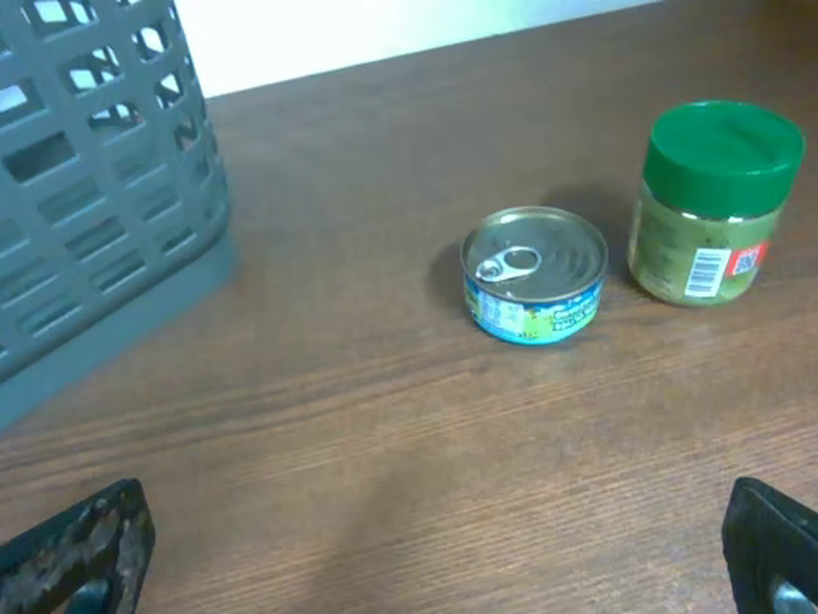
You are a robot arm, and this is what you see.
[request] narrower than 51 mm, the small tin can?
[reply] nope
